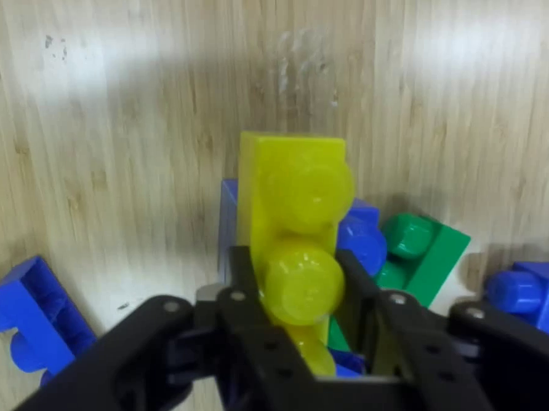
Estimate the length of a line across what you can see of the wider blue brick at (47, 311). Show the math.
True size: about 3.9 cm
Edge pixels: (11, 339), (67, 296)
Size in pixels = sqrt((67 - 11)^2 + (339 - 296)^2) = 71 px
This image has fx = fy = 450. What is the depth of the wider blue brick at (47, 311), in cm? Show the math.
Distance = focal length * true size / size in pixels = 450 * 3.9 / 71 = 24.7 cm
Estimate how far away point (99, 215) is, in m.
0.263
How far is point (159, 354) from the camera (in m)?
0.104
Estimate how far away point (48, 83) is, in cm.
24.0
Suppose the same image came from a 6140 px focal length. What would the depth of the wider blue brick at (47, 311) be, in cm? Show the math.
Distance = focal length * true size / size in pixels = 6140 * 3.9 / 71 = 337.3 cm
